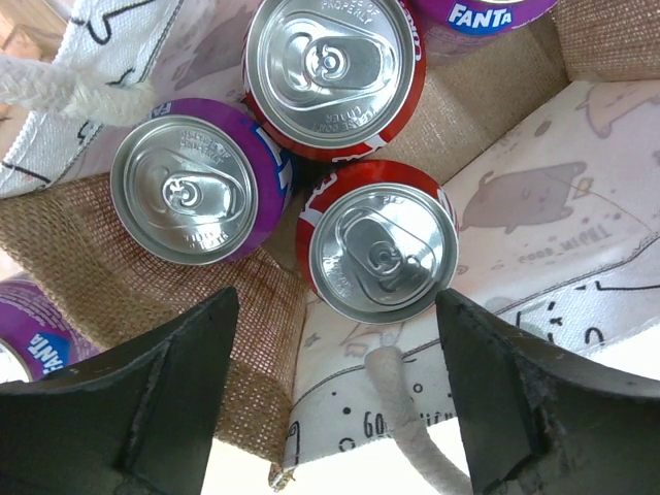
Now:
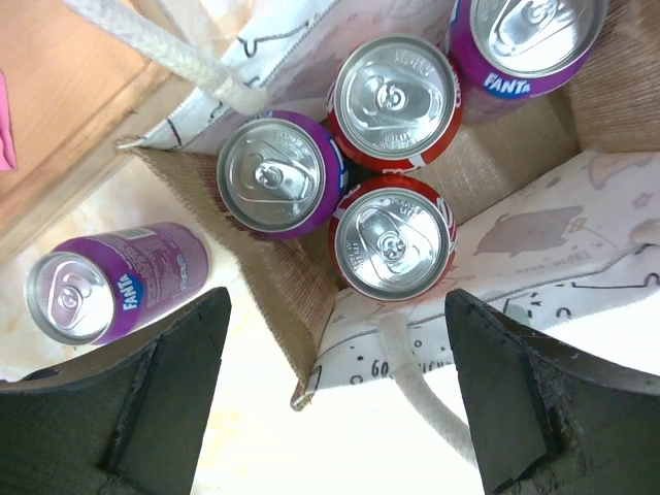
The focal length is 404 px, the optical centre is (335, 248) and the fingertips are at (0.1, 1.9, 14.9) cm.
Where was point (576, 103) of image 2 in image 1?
[564, 24]
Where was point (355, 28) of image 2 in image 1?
out of view
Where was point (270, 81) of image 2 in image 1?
[153, 69]
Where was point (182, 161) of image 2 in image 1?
[58, 200]
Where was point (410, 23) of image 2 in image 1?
out of view
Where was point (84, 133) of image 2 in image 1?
out of view
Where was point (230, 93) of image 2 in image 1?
[89, 106]
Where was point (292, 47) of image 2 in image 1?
[171, 14]
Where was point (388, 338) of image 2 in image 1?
[376, 382]
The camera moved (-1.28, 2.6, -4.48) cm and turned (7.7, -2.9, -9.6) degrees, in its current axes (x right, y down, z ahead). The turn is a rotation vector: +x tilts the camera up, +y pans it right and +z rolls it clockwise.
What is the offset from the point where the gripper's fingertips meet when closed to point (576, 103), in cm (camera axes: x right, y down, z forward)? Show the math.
In image 1: (564, 24)
Lens distortion: small
With the camera's turn undone = (564, 24) rotated by (-7.7, 2.9, 9.6) degrees = (607, 125)
Shift in x = 607 - 576 = 31 px
Pixels from centre = 607 - 335 = 272 px
Depth = (focal length · move right - pixels from centre · move ahead) / shift = (404 · (-1.28) - 272 · (-4.48)) / 31 = (-517.12 - (-1218.56)) / 31 = 701.44 / 31 = 22.6 cm
Right of the camera ≈ 13.7 cm
Down from the camera ≈ -8.2 cm
From the fingertips = (right, down, depth) - fingertips = (13.7, -8.2, 22.6) - (0.1, 1.9, 14.9) = (13.6, -10.1, 7.7) cm
Between the fingers? no
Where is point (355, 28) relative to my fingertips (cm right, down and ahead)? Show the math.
In image 1: out of view, so can't triangulate
Depth by eye ≈ 17.7 cm
Right of the camera = (x - centre x) · depth / focal length = (355 - 335) · 17.7 / 404 = 0.9 cm
Down from the camera = (y - centre y) · depth / focal length = (28 - 248) · 17.7 / 404 = -9.6 cm
From the fingertips = (right, down, depth) - fingertips = (0.9, -9.6, 17.7) - (0.1, 1.9, 14.9) = (0.8, -11.5, 2.8) cm
Between the fingers? no
